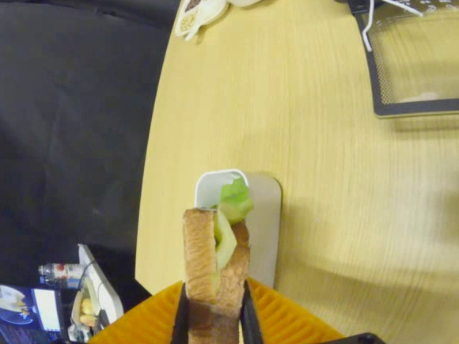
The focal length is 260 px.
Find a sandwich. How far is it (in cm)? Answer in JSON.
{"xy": [215, 232], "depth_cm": 12.7}
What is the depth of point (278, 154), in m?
0.220
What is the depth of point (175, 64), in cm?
39.2
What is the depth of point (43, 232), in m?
0.742
